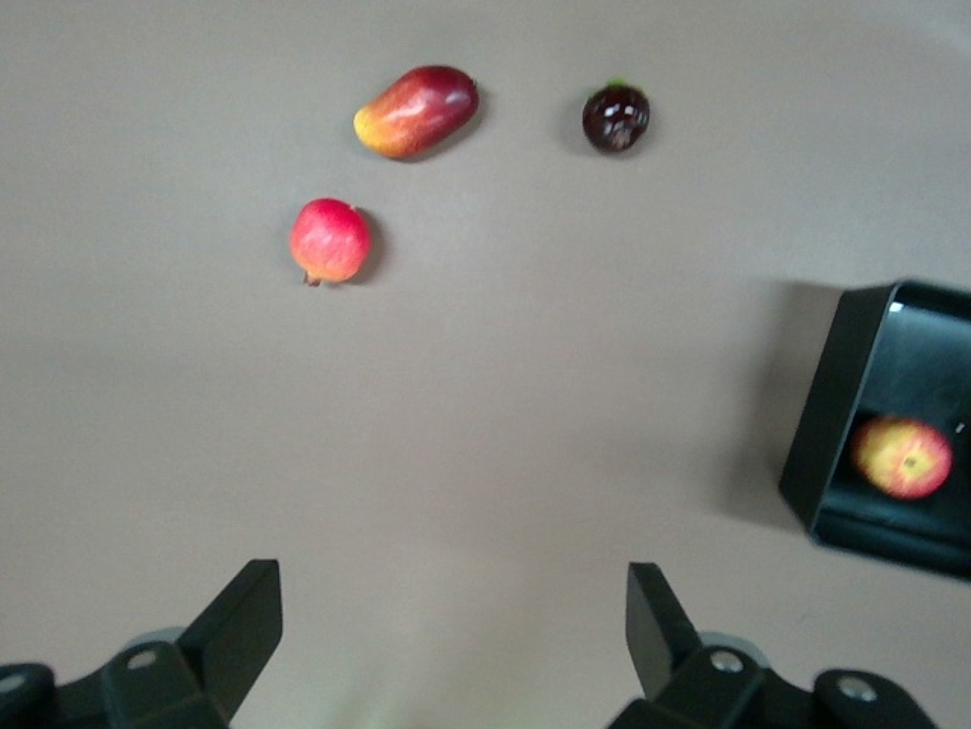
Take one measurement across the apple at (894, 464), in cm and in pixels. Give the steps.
Physical span ~ 7.2 cm
Edge pixels: (879, 488), (922, 423)
Apparent span = sqrt((922 - 879)**2 + (488 - 423)**2) = 78 px
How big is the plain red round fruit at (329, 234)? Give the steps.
Physical span ~ 7.7 cm
Edge pixels: (329, 199), (329, 281)
Apparent span = 281 - 199 = 82 px
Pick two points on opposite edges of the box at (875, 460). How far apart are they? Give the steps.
Physical span ~ 24.6 cm
Edge pixels: (875, 287), (875, 555)
Apparent span = 555 - 287 = 268 px
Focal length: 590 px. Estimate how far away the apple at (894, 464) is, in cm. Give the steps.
Distance = focal length * physical span / apparent span = 590 * 7.2 / 78 = 54.5 cm
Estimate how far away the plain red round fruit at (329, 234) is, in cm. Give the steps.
Distance = focal length * physical span / apparent span = 590 * 7.7 / 82 = 55.4 cm
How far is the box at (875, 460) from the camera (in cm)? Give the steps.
Distance = focal length * physical span / apparent span = 590 * 24.6 / 268 = 54.2 cm
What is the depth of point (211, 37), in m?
0.603
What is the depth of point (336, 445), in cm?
66.0
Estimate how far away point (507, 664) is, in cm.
68.1
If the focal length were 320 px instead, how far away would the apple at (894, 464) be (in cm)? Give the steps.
Distance = focal length * physical span / apparent span = 320 * 7.2 / 78 = 29.5 cm
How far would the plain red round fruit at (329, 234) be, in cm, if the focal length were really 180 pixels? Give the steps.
Distance = focal length * physical span / apparent span = 180 * 7.7 / 82 = 16.9 cm
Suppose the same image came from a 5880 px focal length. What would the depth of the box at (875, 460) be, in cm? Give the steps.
Distance = focal length * physical span / apparent span = 5880 * 24.6 / 268 = 539.7 cm
